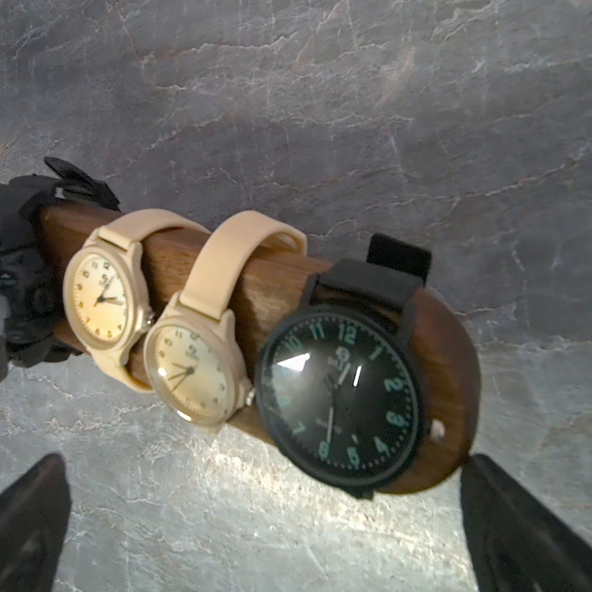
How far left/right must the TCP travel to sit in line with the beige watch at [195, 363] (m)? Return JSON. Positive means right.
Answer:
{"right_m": -0.019}
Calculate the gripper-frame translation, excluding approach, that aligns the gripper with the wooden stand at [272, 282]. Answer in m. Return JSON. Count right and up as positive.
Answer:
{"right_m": 0.002, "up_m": 0.032}
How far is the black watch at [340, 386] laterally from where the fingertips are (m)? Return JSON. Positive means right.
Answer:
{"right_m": 0.018}
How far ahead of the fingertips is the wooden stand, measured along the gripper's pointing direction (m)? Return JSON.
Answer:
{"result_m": 0.031}
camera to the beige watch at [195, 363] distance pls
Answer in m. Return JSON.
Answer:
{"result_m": 0.111}
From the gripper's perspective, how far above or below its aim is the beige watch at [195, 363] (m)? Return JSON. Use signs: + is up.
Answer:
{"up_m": 0.012}
